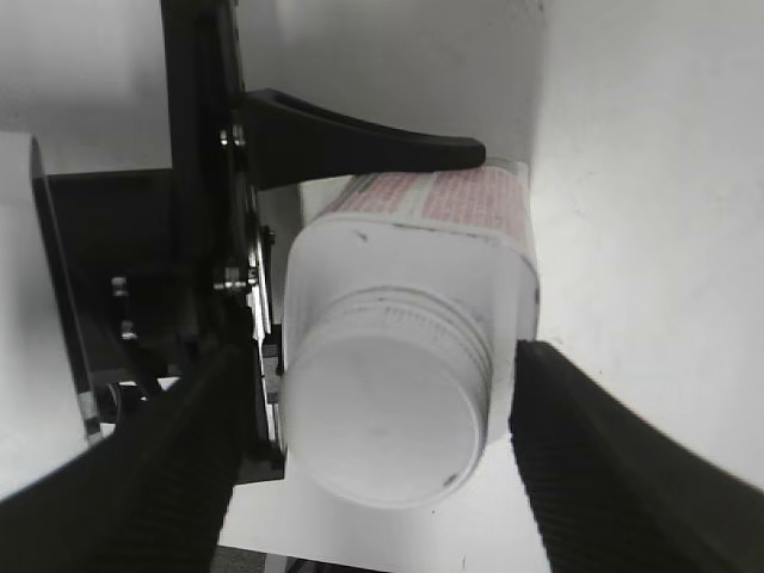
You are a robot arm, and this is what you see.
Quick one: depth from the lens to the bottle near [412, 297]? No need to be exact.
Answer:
11 centimeters.
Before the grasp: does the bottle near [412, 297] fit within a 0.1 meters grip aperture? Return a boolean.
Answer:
True
